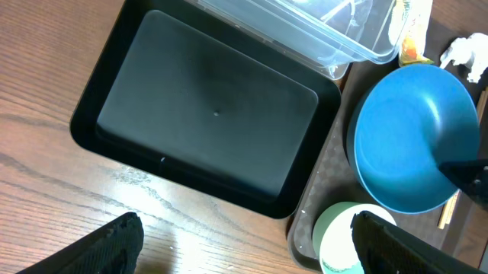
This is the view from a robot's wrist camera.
Need the left-right offset of the black tray at [203, 109] wrt the fingertips. Answer in centimetres. Roughly is fine. Just the number. Positive means right.
-5
